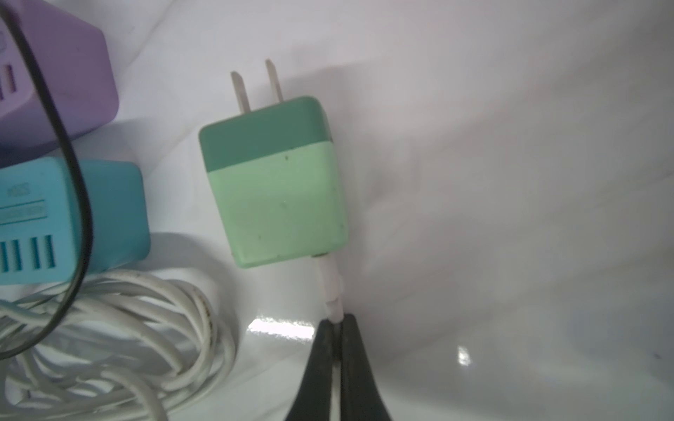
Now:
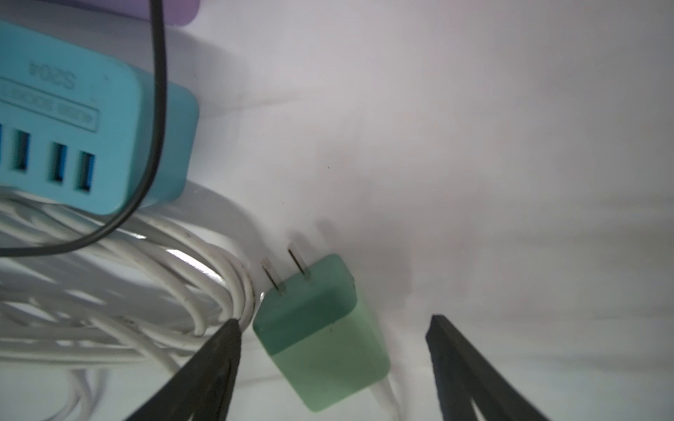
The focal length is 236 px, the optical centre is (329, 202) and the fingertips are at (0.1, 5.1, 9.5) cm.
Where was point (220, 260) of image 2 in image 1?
[169, 288]
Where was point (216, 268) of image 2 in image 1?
[166, 297]
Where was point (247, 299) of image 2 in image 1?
[203, 320]
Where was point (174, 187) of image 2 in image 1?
[138, 242]
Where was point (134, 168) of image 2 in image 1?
[78, 232]
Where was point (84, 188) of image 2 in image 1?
[52, 263]
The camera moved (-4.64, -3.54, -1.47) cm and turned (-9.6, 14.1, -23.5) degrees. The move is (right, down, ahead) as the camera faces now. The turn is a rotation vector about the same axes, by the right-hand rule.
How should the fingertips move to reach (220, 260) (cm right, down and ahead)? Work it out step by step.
Same point in image 1: (169, 288)
Lens distortion: small
With the camera's turn undone = (169, 288) rotated by (9.6, -14.1, 23.5) degrees = (52, 163)
Parallax in x = 52 - 220 = -168 px
Pixels from centre = 52 - 329 = -277 px
Depth = (focal length * move right - pixels from centre * move ahead) / parallax = (236 * (-4.64) - (-277) * (-1.47)) / (-168) = (-1095.04 - 407.19) / (-168) = -1502.23 / (-168) = 8.9 cm
Right of the camera = (x - centre x) * depth / focal length = (220 - 329) * 8.9 / 236 = -4.1 cm
Down from the camera = (y - centre y) * depth / focal length = (260 - 202) * 8.9 / 236 = 2.2 cm
From the fingertips = (right, down, depth) - fingertips = (-4.1, 2.2, 8.9) - (0.1, 5.1, 9.5) = (-4.2, -2.9, -0.6) cm
Between the fingers? no
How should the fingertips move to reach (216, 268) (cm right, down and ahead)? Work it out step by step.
Same point in image 1: (166, 297)
Lens distortion: small
With the camera's turn undone = (166, 297) rotated by (9.6, -14.1, 23.5) degrees = (45, 172)
Parallax in x = 45 - 216 = -171 px
Pixels from centre = 45 - 329 = -284 px
Depth = (focal length * move right - pixels from centre * move ahead) / parallax = (236 * (-4.64) - (-284) * (-1.47)) / (-171) = (-1095.04 - 417.48) / (-171) = -1512.52 / (-171) = 8.8 cm
Right of the camera ≈ -4.2 cm
Down from the camera ≈ 2.3 cm
From the fingertips = (right, down, depth) - fingertips = (-4.2, 2.3, 8.8) - (0.1, 5.1, 9.5) = (-4.3, -2.8, -0.7) cm
Between the fingers? no
